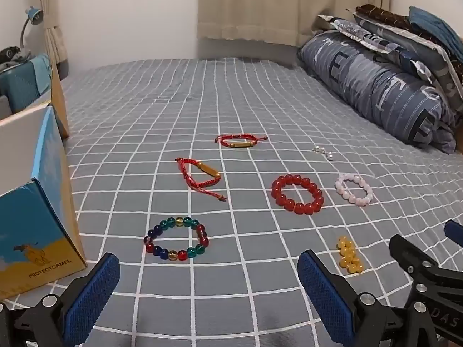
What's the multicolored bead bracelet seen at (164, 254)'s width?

68 mm.

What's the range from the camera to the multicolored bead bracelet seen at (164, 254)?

210 mm.

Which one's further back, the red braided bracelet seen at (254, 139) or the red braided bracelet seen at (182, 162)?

The red braided bracelet seen at (254, 139).

